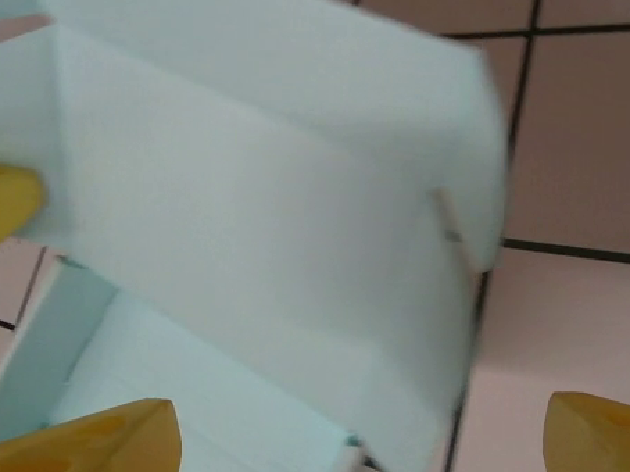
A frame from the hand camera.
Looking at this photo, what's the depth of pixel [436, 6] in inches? 10.8
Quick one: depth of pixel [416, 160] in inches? 5.4
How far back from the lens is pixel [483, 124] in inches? 4.8
